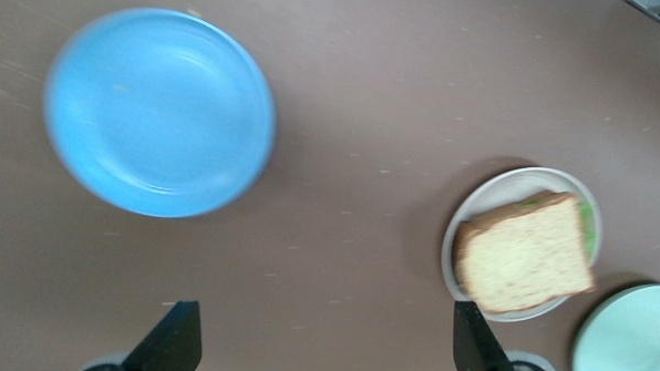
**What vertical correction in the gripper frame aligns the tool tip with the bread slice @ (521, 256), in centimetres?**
It's 9.5 cm down in the gripper's frame.

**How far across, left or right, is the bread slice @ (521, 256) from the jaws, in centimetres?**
It's 20.4 cm to the right.

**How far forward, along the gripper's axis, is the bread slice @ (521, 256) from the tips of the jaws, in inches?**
13.1 in ahead.

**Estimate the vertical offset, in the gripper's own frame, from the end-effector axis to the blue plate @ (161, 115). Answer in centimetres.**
The gripper should go 7.1 cm up.

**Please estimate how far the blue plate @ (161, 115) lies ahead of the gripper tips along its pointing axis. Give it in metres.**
0.260 m from the fingertips.

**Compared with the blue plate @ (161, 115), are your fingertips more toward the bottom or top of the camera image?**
The fingertips are nearer the bottom of the camera image than the blue plate @ (161, 115).

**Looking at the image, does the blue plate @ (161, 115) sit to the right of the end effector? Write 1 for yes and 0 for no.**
0

